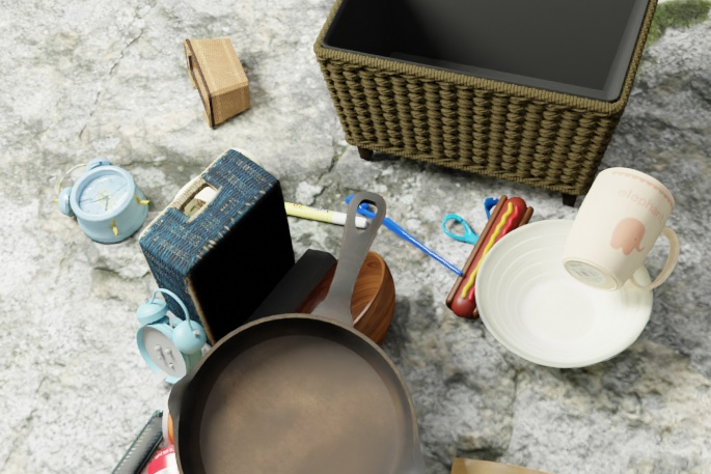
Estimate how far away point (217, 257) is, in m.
0.983
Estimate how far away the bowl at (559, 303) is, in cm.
100.2
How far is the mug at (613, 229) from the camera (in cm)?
95.4
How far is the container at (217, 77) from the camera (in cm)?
123.5
